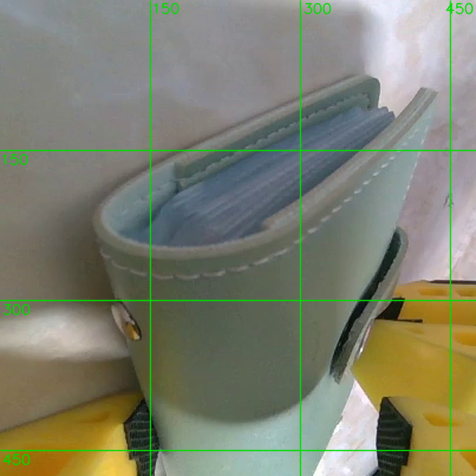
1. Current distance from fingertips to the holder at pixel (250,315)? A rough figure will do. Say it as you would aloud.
four centimetres
